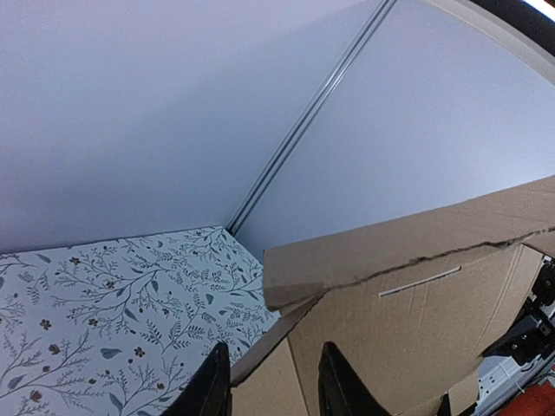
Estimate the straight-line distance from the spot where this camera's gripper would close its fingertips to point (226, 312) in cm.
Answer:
51.0

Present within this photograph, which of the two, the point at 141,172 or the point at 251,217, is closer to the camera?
the point at 141,172

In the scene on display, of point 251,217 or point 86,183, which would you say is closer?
point 86,183

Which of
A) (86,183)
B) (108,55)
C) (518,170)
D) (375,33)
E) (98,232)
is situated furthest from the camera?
(375,33)

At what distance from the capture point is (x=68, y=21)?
23.3 centimetres

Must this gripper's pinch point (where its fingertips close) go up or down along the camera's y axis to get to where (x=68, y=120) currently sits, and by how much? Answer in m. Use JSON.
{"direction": "up", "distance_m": 0.164}

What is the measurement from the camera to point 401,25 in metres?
0.720

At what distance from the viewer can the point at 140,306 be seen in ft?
1.452

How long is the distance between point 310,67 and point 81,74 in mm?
549

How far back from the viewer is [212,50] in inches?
17.21

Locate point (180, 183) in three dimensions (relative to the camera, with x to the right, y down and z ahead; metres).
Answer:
(-0.200, -0.044, 0.608)

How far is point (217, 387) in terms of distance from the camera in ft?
0.228

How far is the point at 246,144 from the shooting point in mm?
710

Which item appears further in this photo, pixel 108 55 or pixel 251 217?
pixel 251 217

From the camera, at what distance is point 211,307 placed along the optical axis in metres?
0.551

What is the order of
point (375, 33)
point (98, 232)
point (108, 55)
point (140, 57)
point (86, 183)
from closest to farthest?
point (108, 55) → point (140, 57) → point (86, 183) → point (98, 232) → point (375, 33)

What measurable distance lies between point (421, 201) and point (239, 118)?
0.505 meters

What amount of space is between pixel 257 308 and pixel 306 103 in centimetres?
56.2

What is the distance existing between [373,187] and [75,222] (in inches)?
27.64

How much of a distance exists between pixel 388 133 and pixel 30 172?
79.5cm

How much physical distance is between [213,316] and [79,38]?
509 millimetres

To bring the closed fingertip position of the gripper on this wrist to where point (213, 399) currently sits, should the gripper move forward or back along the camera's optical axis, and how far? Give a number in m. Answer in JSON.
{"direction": "back", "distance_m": 0.028}

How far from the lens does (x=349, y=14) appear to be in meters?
0.646

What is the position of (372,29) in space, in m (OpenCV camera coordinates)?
(0.290, -0.521, 0.744)

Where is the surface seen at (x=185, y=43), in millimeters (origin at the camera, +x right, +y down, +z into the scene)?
(-135, -240, 386)

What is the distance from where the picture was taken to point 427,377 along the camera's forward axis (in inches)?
8.82

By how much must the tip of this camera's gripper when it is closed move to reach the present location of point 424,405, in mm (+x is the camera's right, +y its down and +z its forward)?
(188, 201, 188)
